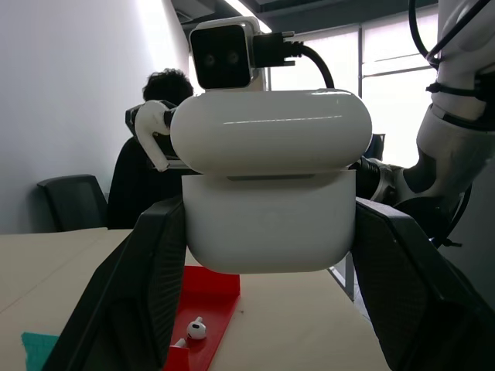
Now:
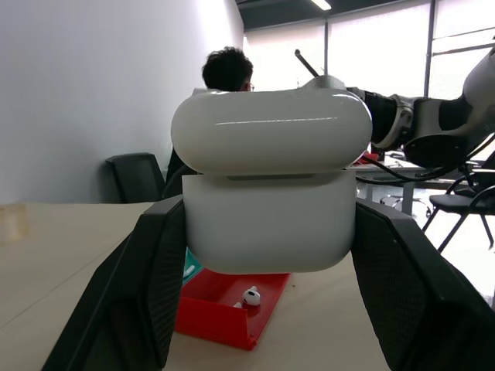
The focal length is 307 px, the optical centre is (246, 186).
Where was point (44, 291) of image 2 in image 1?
out of view
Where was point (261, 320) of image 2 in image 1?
[207, 354]
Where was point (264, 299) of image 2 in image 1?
[210, 330]
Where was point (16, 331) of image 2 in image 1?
out of view
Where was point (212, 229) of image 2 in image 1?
moved
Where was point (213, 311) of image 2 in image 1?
hidden
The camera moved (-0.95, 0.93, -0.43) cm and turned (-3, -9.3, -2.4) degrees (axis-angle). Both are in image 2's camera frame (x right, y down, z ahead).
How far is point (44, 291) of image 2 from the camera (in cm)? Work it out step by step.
Same point in image 1: out of view, so can't triangulate
Depth: about 36.1 cm
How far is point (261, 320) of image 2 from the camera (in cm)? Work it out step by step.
Same point in image 1: (207, 354)
Lens distortion: small
With the camera's turn undone = (207, 354) rotated by (3, 9.3, 2.4) degrees = (251, 332)
Parallax in y = 332 - 320 = 12 px
Pixels from centre = 332 - 186 = 146 px
Depth = (focal length * move down - pixels from centre * move ahead) / parallax = (307 * 0.93 - 146 * (-0.43)) / 12 = (285.51 - (-62.78)) / 12 = 348.29 / 12 = 29.0 cm
